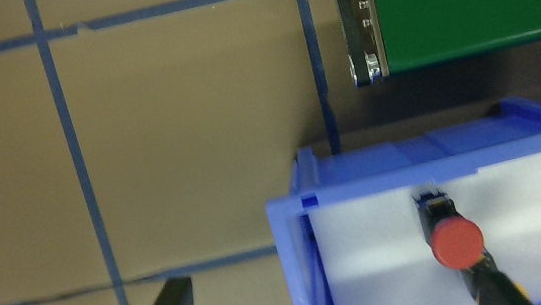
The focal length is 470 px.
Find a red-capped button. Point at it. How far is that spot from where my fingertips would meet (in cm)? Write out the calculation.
Where the fingertips would meet: pixel (333, 288), depth ≈ 16.0 cm
Red-capped button: pixel (456, 237), depth ≈ 34.1 cm
Forward = object depth − fingertip depth = 34.1 − 16.0 = 18.1 cm
Right of the fingertips ≈ 10.2 cm
Down from the fingertips ≈ 3.1 cm
Total distance = √(forward² + right² + down²) = √(18.1² + 10.2² + 3.1²) = 21.0 cm
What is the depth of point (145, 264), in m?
0.45
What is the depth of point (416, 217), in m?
0.42
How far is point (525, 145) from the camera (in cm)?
29.5
